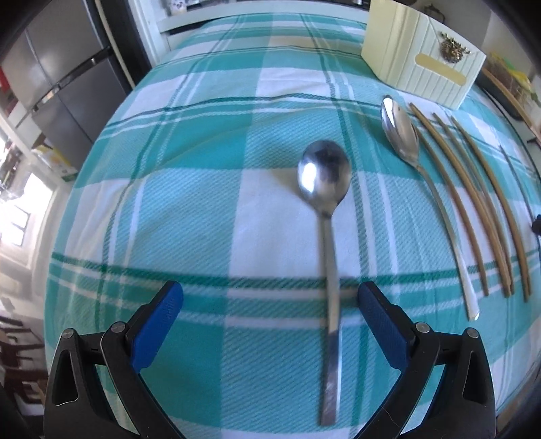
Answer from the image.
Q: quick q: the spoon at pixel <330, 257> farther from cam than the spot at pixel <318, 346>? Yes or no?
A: yes
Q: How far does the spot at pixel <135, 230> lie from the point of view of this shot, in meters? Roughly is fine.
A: The spot at pixel <135, 230> sits about 0.13 m away.
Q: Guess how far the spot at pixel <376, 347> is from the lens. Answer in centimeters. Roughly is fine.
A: The spot at pixel <376, 347> sits about 9 cm away.
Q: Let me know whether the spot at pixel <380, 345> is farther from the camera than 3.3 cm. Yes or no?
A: yes
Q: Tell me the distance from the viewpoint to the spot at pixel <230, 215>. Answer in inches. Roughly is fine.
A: Around 5 in.
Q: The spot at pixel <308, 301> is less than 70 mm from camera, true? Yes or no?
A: no
